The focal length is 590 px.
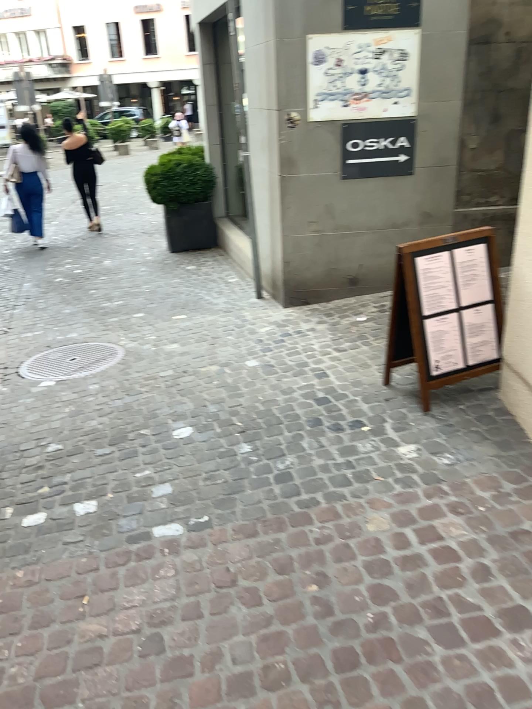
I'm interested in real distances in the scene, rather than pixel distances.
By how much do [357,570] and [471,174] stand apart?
11.4 feet

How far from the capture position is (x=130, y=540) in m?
2.31

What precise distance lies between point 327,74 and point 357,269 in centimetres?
149

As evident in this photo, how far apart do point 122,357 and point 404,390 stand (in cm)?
204

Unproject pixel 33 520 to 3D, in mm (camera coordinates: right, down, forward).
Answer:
(-975, 732, 2484)

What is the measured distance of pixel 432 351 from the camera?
2.99m

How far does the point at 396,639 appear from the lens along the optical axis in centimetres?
175

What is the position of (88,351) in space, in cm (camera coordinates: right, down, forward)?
(-131, 4, 439)

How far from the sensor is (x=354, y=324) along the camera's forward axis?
4352mm

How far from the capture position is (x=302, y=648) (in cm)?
176

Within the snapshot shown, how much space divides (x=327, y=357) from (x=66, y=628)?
2.31m

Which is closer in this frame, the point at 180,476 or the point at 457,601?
the point at 457,601

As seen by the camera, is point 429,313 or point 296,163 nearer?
point 429,313

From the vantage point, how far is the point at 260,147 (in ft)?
15.5

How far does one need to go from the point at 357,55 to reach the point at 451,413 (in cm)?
273

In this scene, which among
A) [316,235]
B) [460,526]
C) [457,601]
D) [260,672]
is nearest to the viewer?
[260,672]

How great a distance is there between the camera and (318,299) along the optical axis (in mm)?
4941

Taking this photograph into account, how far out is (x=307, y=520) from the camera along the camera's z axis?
2328mm

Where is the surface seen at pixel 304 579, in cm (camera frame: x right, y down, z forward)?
(14, 80, 203)

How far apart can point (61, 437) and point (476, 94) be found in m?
3.69

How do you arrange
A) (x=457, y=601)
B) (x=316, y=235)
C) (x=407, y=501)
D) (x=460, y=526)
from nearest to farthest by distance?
(x=457, y=601) → (x=460, y=526) → (x=407, y=501) → (x=316, y=235)

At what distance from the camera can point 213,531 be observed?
91.4 inches

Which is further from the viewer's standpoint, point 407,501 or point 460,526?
point 407,501
